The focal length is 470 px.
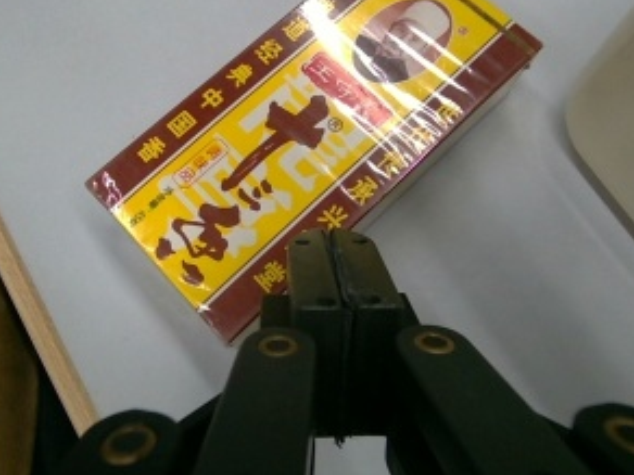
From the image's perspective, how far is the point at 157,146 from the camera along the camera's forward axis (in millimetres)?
126

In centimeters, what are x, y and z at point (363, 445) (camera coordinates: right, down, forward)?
(1.3, 5.8, 13.1)

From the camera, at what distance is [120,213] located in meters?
0.122

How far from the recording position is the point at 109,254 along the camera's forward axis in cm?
14.3

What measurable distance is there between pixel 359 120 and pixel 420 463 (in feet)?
0.299

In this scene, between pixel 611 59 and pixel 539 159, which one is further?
pixel 539 159

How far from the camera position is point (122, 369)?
13.6 cm

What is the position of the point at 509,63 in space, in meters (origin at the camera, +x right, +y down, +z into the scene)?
(0.054, -0.049, 0.135)

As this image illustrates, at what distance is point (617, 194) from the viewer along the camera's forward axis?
0.140m

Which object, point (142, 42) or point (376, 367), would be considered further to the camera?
point (142, 42)

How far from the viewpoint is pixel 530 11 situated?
168mm

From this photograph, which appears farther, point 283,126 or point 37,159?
point 37,159

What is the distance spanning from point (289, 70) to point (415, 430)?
0.102 metres

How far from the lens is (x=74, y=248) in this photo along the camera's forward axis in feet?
0.471

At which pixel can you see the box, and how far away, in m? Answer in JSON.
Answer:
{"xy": [318, 137], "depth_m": 0.128}

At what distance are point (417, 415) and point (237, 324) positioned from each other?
0.066 meters

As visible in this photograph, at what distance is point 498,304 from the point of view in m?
0.144

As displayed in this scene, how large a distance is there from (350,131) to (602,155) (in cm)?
7.2
